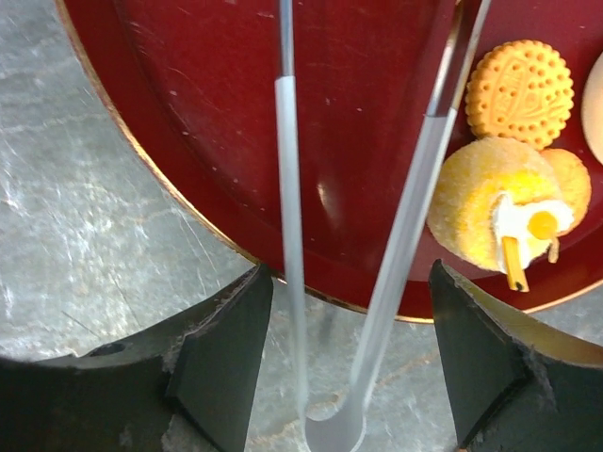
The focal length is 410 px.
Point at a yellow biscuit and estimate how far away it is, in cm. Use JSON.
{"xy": [572, 174], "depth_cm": 17.1}
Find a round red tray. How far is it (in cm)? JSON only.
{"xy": [181, 56], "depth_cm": 15.0}
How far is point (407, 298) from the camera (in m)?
0.177
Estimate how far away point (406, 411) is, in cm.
20.9
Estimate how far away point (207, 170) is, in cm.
16.0
